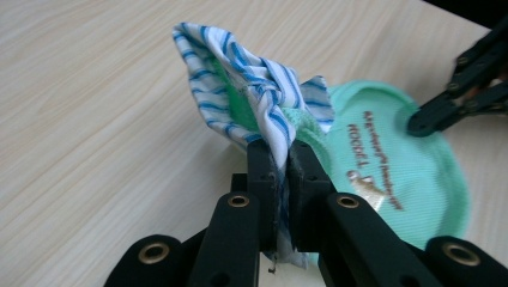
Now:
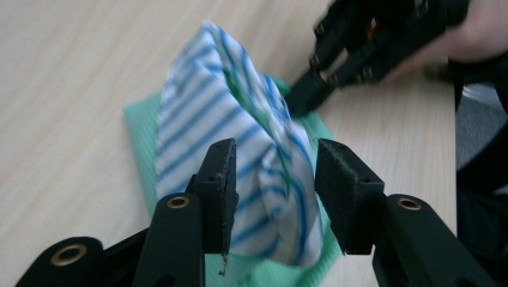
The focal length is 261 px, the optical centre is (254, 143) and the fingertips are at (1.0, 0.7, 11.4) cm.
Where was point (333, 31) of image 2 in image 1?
[479, 62]
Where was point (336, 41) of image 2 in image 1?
[480, 71]
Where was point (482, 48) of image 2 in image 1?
out of view
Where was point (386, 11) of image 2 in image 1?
out of view
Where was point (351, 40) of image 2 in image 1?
[494, 71]
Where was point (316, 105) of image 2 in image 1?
[446, 126]
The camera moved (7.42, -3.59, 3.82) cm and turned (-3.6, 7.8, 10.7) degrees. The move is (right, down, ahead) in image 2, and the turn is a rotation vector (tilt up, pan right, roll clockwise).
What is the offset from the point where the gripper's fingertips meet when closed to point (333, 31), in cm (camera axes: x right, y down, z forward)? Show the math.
Same point in image 1: (479, 62)
Lens distortion: small
Corrected for the turn = (479, 62) rotated by (3.6, -7.8, -10.7) degrees = (410, 18)
Parallax in x = 410 - 333 = 77 px
Pixels from centre = 410 - 254 = 156 px
Depth = (focal length * move right - pixels from centre * move ahead) / parallax = (261 * 7.42 - 156 * 3.82) / 77 = (1936.62 - 595.92) / 77 = 1340.7 / 77 = 17.4 cm
Right of the camera = (x - centre x) * depth / focal length = (333 - 254) * 17.4 / 261 = 5.3 cm
Down from the camera = (y - centre y) * depth / focal length = (31 - 143) * 17.4 / 261 = -7.5 cm
Offset = (right, down, depth) - fingertips = (5.3, -7.5, 17.4) - (1.0, 0.7, 11.4) = (4.3, -8.2, 6.0) cm
Between the fingers? no
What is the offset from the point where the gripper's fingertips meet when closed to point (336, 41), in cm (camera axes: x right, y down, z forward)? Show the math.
Same point in image 1: (480, 71)
Lens distortion: small
Corrected for the turn = (480, 71) rotated by (3.6, -7.8, -10.7) degrees = (412, 26)
Parallax in x = 412 - 336 = 76 px
Pixels from centre = 412 - 254 = 158 px
Depth = (focal length * move right - pixels from centre * move ahead) / parallax = (261 * 7.42 - 158 * 3.82) / 76 = (1936.62 - 603.56) / 76 = 1333.06 / 76 = 17.5 cm
Right of the camera = (x - centre x) * depth / focal length = (336 - 254) * 17.5 / 261 = 5.5 cm
Down from the camera = (y - centre y) * depth / focal length = (41 - 143) * 17.5 / 261 = -6.8 cm
Offset = (right, down, depth) - fingertips = (5.5, -6.8, 17.5) - (1.0, 0.7, 11.4) = (4.5, -7.5, 6.1) cm
Between the fingers? no
